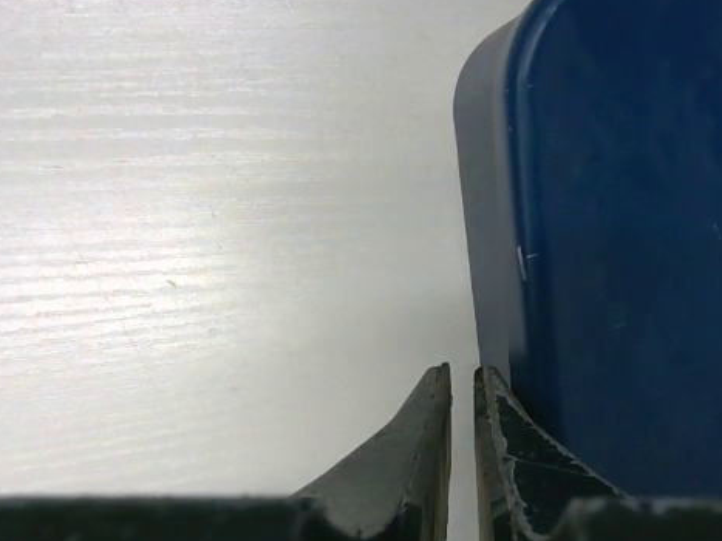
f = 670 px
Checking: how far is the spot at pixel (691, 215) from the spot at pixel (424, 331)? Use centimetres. About 8.0 cm apart.
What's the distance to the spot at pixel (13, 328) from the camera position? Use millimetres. 169 mm from the camera.
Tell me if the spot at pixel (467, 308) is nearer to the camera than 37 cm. Yep
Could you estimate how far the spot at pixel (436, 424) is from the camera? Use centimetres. Approximately 11.1 cm.
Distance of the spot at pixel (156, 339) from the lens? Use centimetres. It's 17.1 cm away.
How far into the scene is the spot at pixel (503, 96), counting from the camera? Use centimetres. 11.3 cm from the camera.
